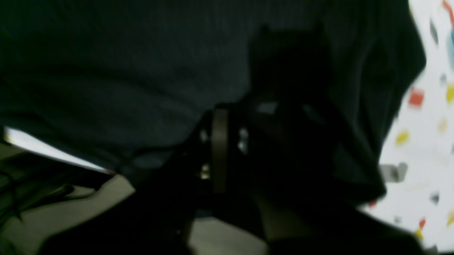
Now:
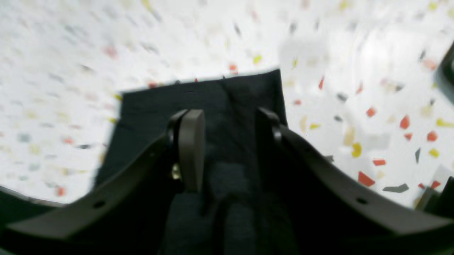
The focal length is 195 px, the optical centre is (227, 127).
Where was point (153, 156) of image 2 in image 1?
on the gripper
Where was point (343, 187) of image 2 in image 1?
on the gripper
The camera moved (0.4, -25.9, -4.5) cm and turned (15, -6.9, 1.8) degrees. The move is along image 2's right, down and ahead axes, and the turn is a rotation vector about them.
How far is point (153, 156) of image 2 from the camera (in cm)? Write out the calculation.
Same point in image 1: it moves with the camera, so can't triangulate
Depth ~ 7.8 cm
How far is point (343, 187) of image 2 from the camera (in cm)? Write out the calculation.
Same point in image 1: it moves with the camera, so can't triangulate
Depth ~ 5.7 cm
